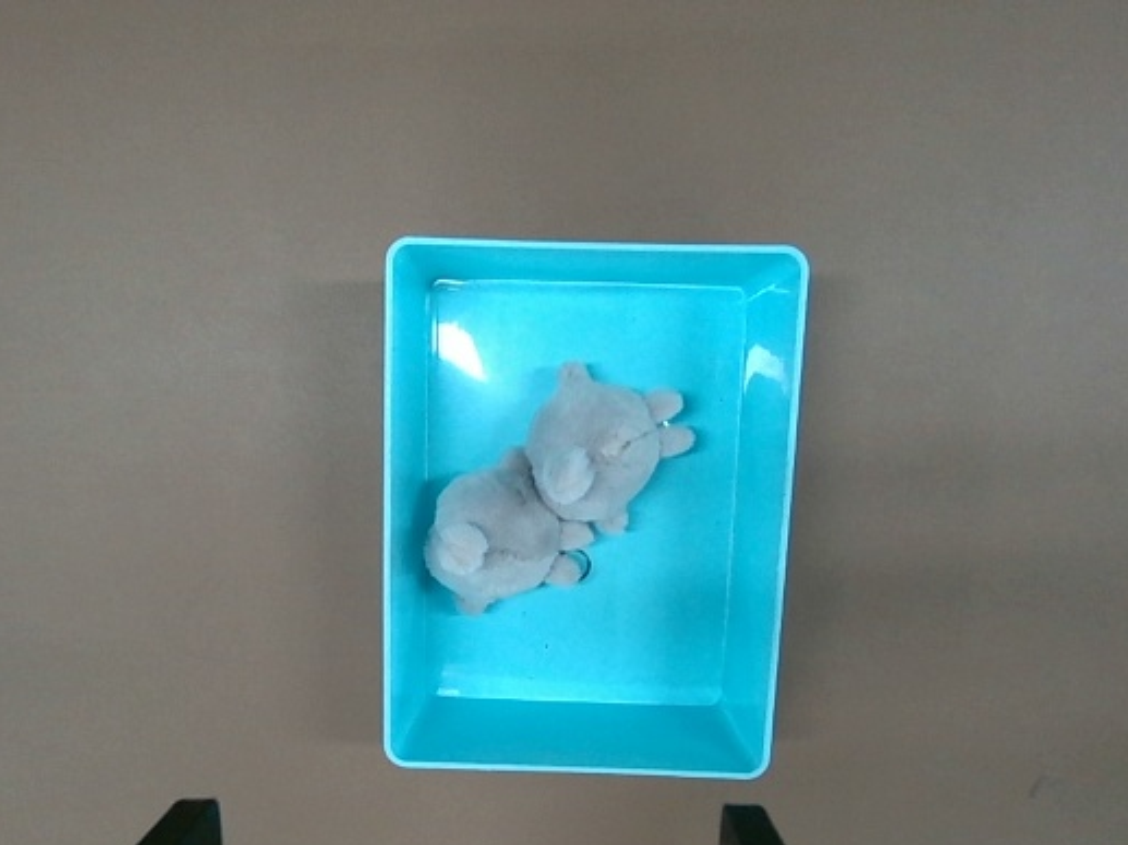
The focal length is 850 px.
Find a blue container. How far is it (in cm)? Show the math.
Pixel: (766, 503)
Edge pixels: (584, 770), (597, 246)
Size in pixels = √((597 - 584)² + (770 - 246)²) = 524 px
True size ≈ 32.3 cm
Depth = focal length · true size / size in pixels = 850 · 32.3 / 524 = 52.4 cm
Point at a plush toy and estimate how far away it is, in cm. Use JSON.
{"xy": [529, 498], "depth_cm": 55.0}
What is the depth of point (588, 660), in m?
0.624
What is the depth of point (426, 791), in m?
0.643
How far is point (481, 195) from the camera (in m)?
0.572
